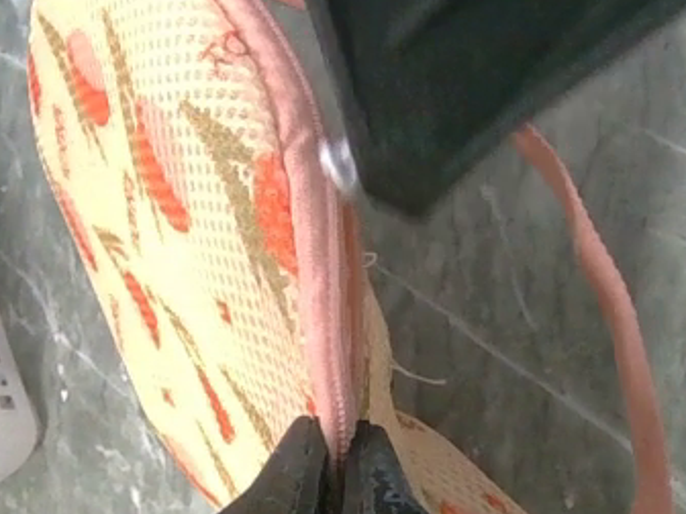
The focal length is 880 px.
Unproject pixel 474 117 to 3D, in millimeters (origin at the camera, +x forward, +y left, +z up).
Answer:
(134, -20, 21)

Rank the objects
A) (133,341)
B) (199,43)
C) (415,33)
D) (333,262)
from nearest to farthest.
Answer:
(415,33), (333,262), (199,43), (133,341)

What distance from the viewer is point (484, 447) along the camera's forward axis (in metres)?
0.26

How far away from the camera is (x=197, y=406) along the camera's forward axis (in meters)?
0.21

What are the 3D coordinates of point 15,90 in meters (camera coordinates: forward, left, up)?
(0.397, 0.142, 0.072)

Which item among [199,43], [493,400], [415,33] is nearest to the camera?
[415,33]

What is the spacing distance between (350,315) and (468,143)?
34mm

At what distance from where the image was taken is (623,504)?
9.28 inches

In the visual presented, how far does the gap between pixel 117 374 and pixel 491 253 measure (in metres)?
0.16

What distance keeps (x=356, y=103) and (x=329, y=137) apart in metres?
0.02

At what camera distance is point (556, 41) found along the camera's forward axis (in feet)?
0.40

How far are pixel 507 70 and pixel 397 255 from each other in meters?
0.16

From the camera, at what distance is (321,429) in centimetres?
13.2

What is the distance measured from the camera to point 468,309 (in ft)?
0.88

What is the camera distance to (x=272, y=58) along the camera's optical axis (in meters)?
0.16

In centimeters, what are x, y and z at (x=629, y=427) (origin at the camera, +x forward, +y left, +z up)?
(23.6, -7.9, -4.7)

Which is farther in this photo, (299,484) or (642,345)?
(642,345)

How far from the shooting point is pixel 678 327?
0.23m

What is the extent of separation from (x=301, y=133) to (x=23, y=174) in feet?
0.89

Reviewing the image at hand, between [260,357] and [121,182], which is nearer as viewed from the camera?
[260,357]

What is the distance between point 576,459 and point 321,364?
0.13 meters

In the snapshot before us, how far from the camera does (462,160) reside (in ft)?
0.46

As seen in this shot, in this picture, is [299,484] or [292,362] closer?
[299,484]
